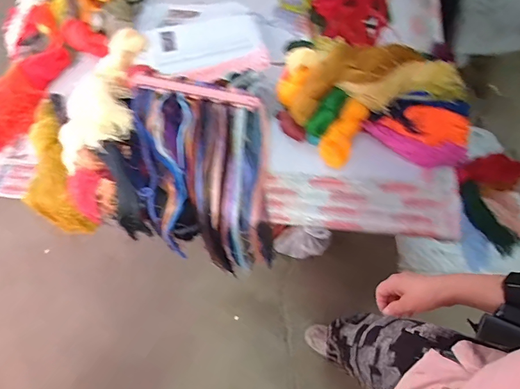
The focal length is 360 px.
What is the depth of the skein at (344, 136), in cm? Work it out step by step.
Opposite edges: (356, 100), (326, 165)
True size ≈ 16.3 cm
Size in the image = √((356 − 326)² + (165 − 100)²) = 72 px
Depth = focal length × true size / size in the image = 360 × 16.3 / 72 = 81.5 cm
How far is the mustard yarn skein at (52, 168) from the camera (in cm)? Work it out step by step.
Opposite edges: (40, 103), (89, 233)
True size ≈ 33.7 cm
Size in the image = √((89 − 40)² + (233 − 103)²) = 139 px
Depth = focal length × true size / size in the image = 360 × 33.7 / 139 = 87.3 cm
